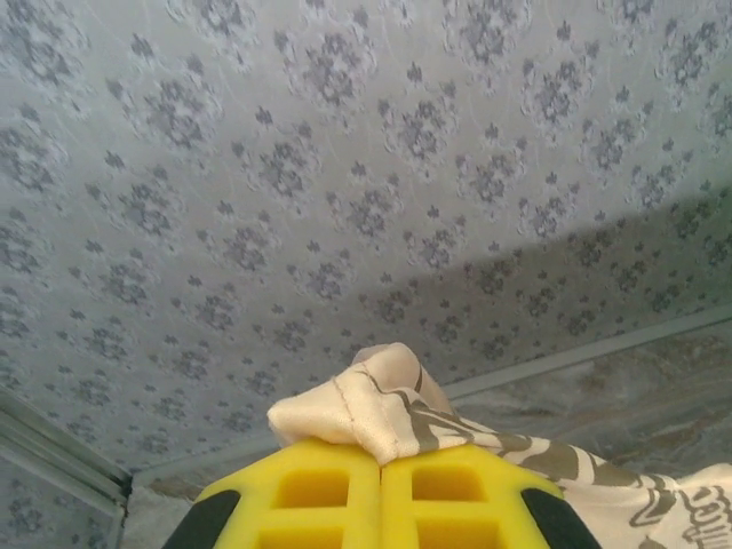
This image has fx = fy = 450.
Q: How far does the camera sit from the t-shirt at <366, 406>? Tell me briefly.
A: 7.7cm or so.
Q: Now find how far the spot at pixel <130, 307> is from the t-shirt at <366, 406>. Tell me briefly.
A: Approximately 41.4cm.
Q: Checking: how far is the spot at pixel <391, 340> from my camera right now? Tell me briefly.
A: Approximately 53.0cm.
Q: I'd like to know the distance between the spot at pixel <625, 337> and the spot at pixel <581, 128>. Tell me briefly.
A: About 33.1cm, straight-line.
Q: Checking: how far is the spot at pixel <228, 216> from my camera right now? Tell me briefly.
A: That's 38.0cm.
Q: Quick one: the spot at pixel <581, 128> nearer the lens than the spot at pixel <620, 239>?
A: yes
